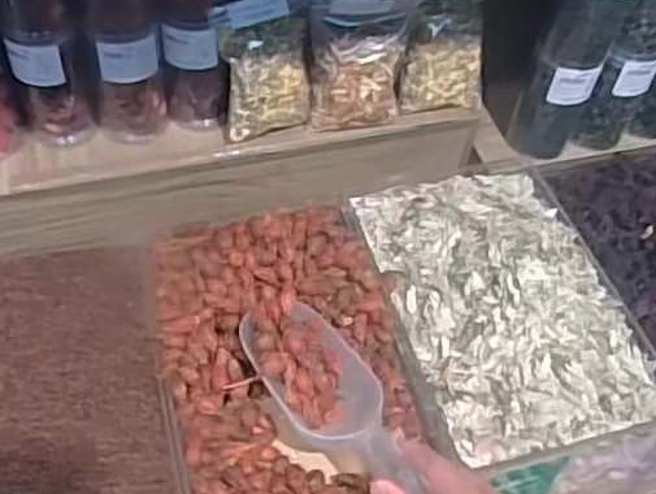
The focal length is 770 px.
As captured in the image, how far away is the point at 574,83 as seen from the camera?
0.737 m

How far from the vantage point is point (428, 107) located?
0.770 m

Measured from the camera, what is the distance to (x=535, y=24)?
740mm

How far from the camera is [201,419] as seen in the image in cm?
60.3

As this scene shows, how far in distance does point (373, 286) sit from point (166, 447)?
22.0 cm

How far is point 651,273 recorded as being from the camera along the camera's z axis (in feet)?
2.360

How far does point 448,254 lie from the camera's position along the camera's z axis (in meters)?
0.668

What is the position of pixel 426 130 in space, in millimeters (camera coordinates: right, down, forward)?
(100, -118, 782)

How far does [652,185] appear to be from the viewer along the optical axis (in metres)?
0.764

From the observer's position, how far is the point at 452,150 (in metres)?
0.801

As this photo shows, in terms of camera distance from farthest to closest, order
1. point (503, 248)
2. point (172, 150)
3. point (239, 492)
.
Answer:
1. point (172, 150)
2. point (503, 248)
3. point (239, 492)

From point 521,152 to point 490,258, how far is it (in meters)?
0.211

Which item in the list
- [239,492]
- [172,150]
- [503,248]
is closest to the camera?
[239,492]

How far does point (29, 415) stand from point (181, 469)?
0.121 m

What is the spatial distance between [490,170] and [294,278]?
254 millimetres

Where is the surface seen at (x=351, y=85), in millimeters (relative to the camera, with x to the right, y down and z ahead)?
(21, -149, 708)

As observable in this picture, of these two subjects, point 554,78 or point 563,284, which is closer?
point 563,284

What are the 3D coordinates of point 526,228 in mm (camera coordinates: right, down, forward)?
(176, -17, 691)

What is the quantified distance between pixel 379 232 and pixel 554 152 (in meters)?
0.223

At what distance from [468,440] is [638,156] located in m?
0.411

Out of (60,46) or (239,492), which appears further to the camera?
(60,46)

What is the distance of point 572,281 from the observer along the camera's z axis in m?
0.669

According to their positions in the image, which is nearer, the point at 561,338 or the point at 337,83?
the point at 561,338
